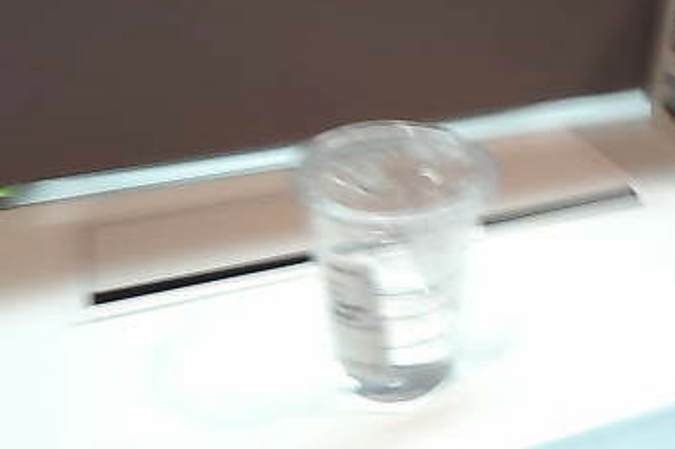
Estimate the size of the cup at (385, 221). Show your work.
Physical span ≈ 12.6 cm
Endpoints: (349, 375), (409, 122)
Apparent span = √((409 - 349)² + (375 - 122)²) = 260 px
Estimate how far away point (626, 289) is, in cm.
51.8
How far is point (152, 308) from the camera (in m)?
0.504
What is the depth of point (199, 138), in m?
0.625
